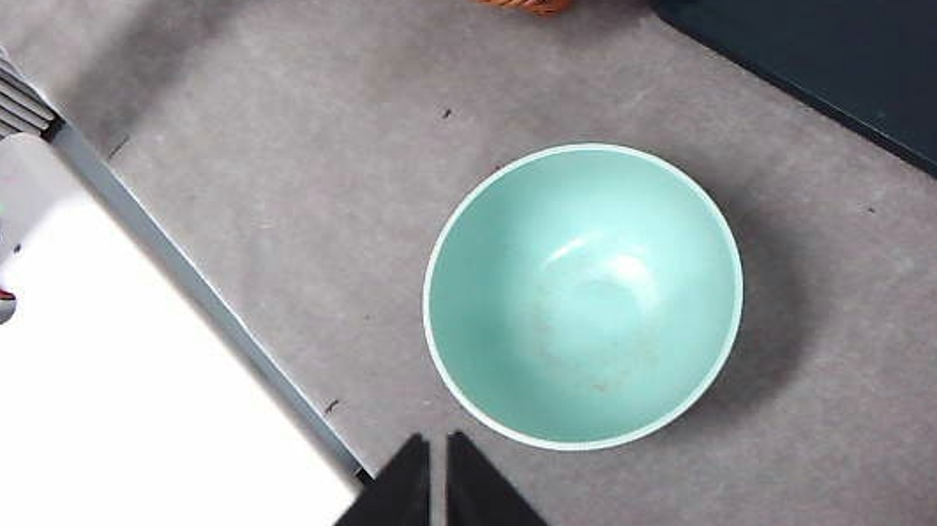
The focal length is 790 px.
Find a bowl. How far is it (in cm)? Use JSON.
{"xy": [583, 281], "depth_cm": 34.8}
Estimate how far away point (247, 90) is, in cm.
46.0
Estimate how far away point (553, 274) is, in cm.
35.1
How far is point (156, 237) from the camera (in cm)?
45.4
